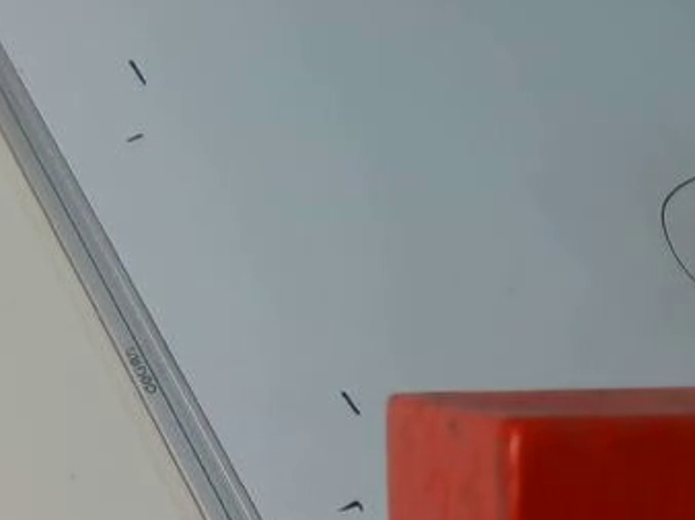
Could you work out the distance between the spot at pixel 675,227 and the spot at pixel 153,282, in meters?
about 0.228 m
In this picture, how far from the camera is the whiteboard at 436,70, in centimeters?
about 59.3 cm
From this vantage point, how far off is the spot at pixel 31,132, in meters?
about 0.534 m
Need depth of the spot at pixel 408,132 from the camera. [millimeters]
about 568 mm
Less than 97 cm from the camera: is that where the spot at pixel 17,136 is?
yes
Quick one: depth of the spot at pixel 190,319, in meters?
about 0.493 m
